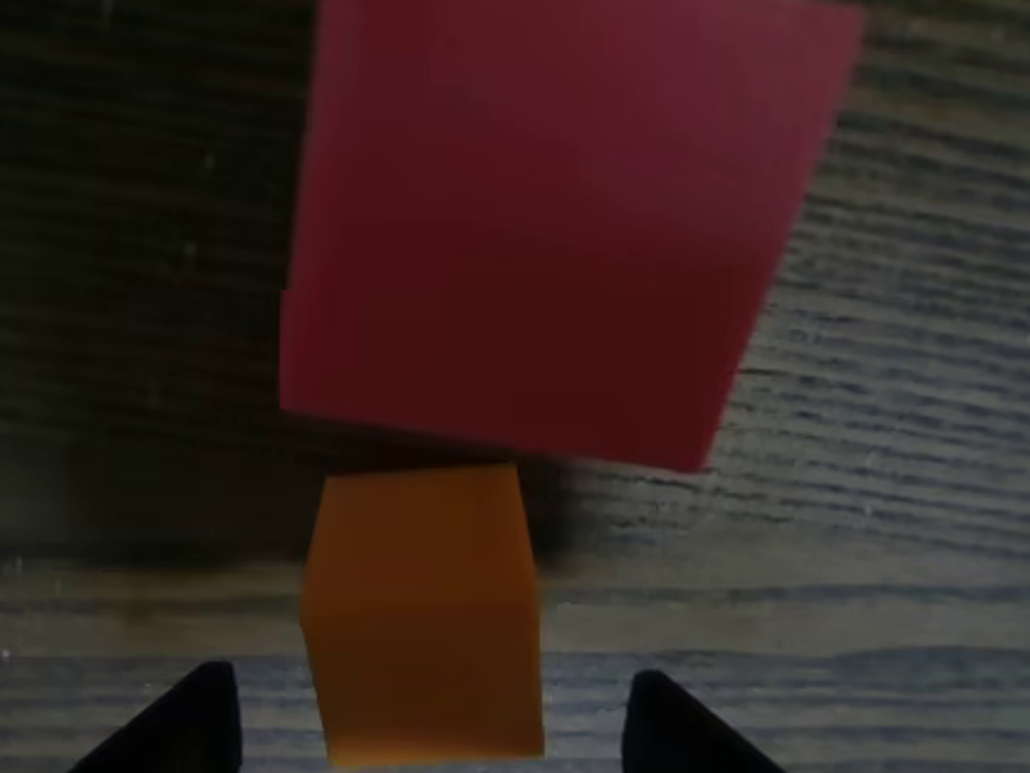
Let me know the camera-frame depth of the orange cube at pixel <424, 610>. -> Approx. 8 cm.
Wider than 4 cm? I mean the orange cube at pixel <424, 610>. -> No.
